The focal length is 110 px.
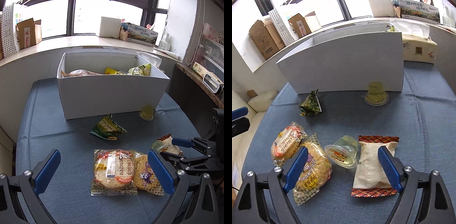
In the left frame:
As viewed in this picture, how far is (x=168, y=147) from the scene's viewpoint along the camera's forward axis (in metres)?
0.225

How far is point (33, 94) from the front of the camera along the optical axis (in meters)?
0.307

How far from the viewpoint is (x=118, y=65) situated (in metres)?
0.399

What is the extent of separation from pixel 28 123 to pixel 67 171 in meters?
0.176

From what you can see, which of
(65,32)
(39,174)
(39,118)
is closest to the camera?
(39,174)

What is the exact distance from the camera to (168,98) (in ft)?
1.363

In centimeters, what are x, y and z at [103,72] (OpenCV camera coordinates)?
(-3.0, -15.8, 40.3)

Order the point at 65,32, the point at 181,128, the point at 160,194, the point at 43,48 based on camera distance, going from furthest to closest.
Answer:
the point at 65,32, the point at 43,48, the point at 181,128, the point at 160,194

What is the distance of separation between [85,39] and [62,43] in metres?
0.154

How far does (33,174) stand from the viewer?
5.3 centimetres

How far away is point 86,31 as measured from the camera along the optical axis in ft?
2.414

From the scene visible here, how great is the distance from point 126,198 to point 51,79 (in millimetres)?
491

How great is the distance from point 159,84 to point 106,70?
213 mm

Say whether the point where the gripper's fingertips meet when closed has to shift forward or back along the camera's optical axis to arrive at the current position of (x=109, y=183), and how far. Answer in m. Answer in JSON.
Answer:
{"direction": "forward", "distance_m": 0.020}

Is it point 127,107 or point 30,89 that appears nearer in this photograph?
point 127,107

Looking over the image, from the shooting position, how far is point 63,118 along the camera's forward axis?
258mm

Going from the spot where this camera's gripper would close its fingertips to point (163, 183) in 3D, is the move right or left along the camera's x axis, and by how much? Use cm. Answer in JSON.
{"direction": "right", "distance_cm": 5.4}

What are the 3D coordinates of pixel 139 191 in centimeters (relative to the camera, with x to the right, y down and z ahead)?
(6.0, 15.7, 16.4)

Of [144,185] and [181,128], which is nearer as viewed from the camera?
[144,185]

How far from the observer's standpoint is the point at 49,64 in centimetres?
35.6

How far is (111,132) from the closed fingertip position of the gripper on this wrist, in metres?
0.099

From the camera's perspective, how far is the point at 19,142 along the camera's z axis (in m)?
0.182

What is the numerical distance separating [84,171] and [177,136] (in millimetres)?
282

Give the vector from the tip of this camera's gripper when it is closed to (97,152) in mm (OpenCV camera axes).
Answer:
(-21, 39, 78)

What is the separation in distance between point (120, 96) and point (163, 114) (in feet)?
0.591

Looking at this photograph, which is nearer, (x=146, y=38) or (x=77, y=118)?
(x=77, y=118)

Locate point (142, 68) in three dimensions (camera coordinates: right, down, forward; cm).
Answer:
(10.8, -15.4, 34.2)
